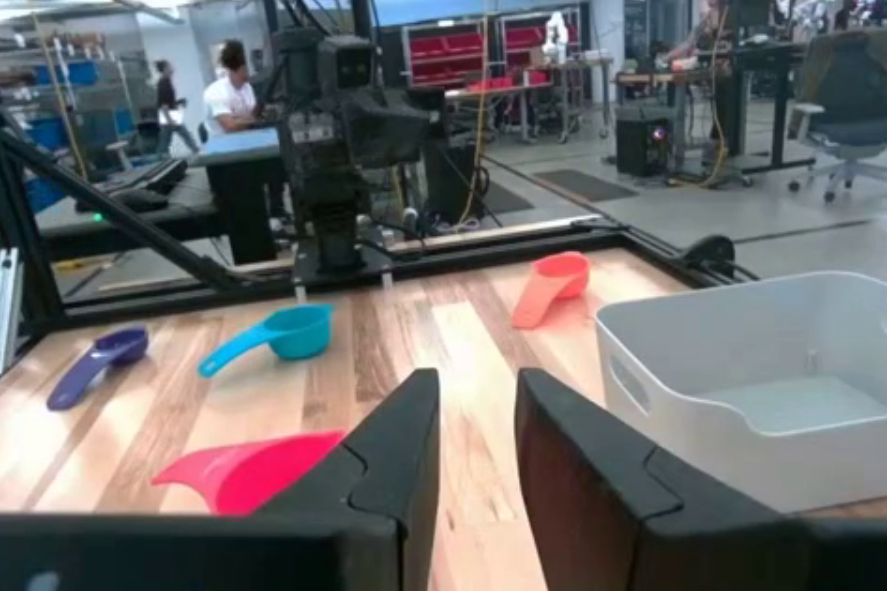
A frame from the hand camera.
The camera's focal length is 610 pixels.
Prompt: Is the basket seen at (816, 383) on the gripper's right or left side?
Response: right

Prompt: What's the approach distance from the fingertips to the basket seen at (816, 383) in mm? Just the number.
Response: 291

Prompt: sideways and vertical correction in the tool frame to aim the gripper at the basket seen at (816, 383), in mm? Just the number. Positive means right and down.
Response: 277, 159

